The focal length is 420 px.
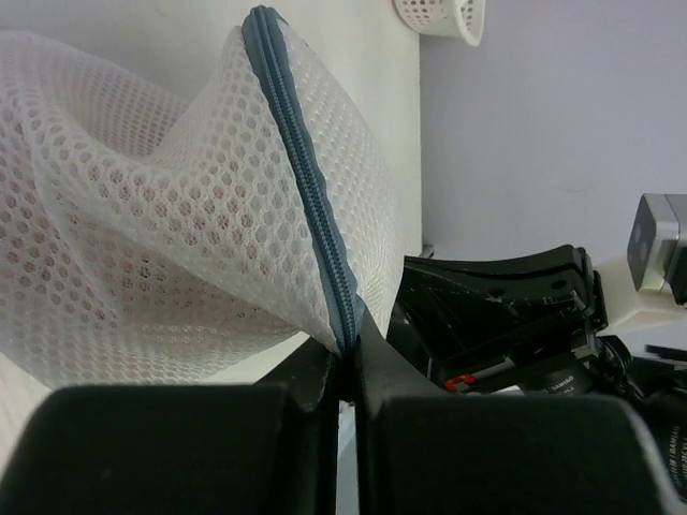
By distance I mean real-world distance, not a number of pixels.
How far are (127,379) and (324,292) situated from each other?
7.6cm

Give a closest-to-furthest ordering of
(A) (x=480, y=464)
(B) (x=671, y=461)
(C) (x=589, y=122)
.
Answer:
1. (A) (x=480, y=464)
2. (B) (x=671, y=461)
3. (C) (x=589, y=122)

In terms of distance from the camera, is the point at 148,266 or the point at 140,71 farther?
the point at 140,71

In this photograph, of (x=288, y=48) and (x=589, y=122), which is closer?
(x=288, y=48)

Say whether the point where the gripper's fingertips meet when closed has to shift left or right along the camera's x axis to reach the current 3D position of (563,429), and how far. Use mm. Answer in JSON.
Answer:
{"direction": "right", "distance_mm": 18}

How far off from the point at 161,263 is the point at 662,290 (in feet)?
0.733

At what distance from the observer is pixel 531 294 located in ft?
0.749

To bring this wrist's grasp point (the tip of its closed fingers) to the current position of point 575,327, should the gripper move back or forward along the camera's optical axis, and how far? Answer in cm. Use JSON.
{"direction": "forward", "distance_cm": 7.0}

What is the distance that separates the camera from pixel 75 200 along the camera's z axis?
0.311ft

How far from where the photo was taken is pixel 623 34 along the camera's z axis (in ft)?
1.940

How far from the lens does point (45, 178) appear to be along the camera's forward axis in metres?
0.093

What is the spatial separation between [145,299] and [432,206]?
2.347 feet

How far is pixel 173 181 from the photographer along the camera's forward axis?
9.2 cm

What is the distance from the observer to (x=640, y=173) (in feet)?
2.053

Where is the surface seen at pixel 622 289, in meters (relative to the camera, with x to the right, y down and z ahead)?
(0.147, 0.016, 0.225)

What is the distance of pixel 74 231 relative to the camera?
102mm

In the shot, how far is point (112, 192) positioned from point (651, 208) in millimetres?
228

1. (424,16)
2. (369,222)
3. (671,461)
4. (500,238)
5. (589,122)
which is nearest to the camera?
(369,222)

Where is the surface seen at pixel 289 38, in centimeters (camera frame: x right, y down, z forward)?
(-1.5, -5.4, 10.3)

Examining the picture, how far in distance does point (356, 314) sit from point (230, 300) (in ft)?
0.134

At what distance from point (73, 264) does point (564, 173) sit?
0.719 meters

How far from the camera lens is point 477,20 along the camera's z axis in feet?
2.122

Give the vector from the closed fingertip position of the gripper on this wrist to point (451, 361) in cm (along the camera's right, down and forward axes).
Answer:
(6.6, 4.6, 11.7)

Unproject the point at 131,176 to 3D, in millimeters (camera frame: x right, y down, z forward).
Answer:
(-48, -18, 92)

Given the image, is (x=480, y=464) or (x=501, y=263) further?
(x=501, y=263)

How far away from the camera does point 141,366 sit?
0.126 m

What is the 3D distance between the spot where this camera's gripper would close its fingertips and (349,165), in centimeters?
5.6
